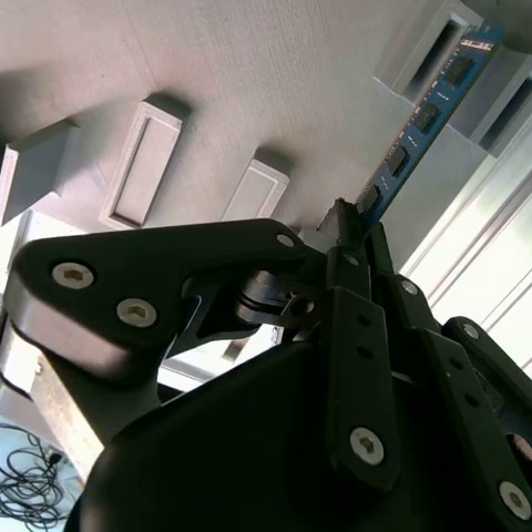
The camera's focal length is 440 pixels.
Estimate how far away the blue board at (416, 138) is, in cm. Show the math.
True span ≈ 7.3 cm
Opposite edges: (362, 222), (489, 27)
Apparent span = √((489 − 362)² + (222 − 27)²) = 233 px
Distance = focal length × true span ÷ apparent span = 440 × 7.3 ÷ 233 = 13.8 cm
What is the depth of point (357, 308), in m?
0.099
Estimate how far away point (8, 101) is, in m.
0.174
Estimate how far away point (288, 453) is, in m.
0.067
